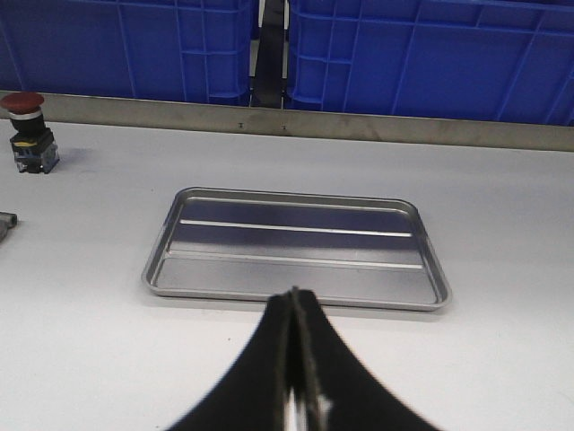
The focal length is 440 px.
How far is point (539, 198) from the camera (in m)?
0.488
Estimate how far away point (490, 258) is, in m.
0.397
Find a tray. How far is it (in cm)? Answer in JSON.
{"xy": [230, 244], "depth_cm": 38.6}
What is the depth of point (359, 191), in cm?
48.0
